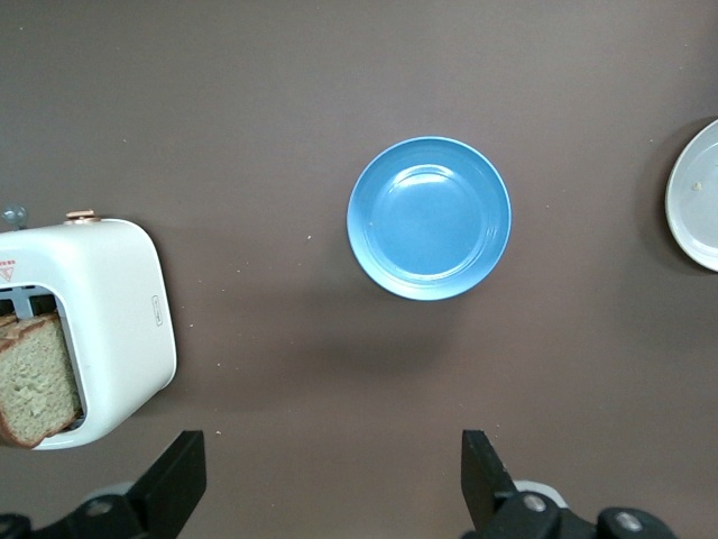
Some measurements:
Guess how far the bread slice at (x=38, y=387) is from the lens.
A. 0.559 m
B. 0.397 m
B
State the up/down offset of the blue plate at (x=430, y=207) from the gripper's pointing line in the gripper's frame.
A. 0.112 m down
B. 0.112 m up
B
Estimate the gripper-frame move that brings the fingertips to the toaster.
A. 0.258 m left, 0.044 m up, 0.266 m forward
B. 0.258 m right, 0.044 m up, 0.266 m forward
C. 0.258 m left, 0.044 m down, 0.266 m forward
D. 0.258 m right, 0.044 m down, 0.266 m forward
A
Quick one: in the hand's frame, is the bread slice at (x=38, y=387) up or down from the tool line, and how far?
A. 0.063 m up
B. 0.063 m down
B
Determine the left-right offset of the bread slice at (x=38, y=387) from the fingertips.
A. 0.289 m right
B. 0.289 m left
B
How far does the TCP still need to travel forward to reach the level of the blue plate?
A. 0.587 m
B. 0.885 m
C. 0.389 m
C
